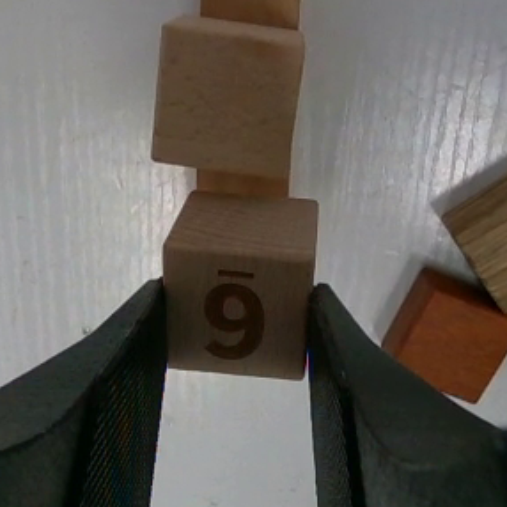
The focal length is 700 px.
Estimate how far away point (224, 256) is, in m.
0.134
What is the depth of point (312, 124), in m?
0.190
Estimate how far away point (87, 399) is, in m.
0.084
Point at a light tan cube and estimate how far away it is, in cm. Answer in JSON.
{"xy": [238, 256], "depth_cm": 13.4}
